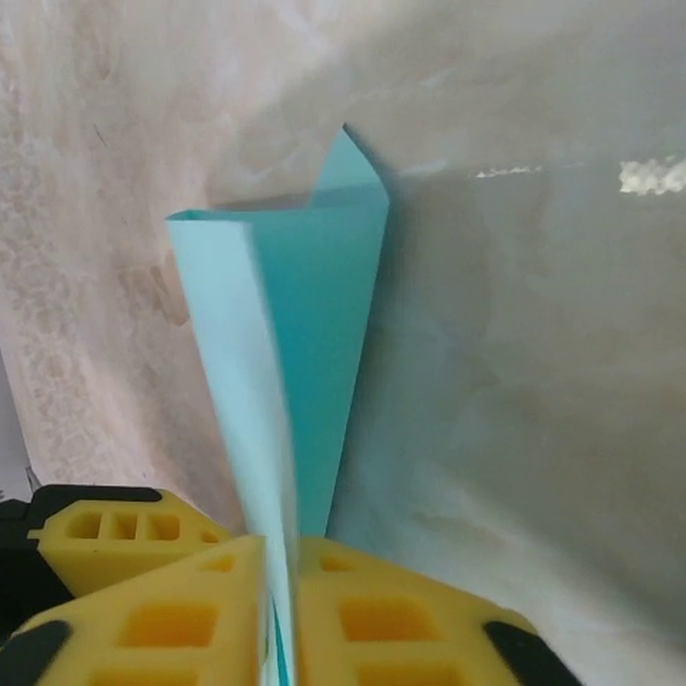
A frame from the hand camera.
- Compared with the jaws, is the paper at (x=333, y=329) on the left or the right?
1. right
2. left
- 1. right
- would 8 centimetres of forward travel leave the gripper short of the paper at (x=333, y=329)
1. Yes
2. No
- 2. No
